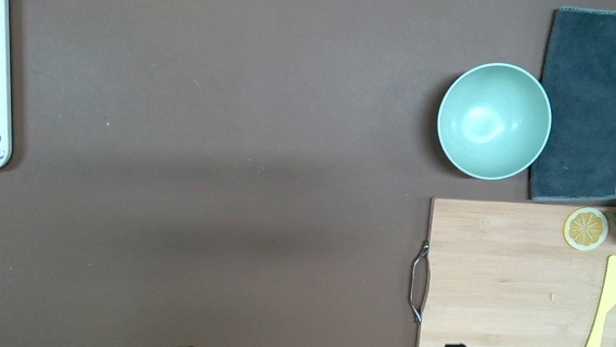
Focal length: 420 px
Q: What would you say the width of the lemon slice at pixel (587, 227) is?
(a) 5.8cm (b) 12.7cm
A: (a)
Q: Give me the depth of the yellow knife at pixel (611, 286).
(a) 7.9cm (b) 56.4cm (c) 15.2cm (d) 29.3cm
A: (b)
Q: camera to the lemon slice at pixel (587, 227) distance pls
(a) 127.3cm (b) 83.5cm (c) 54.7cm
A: (c)
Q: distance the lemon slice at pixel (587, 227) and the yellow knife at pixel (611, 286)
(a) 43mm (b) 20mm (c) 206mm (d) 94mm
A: (d)
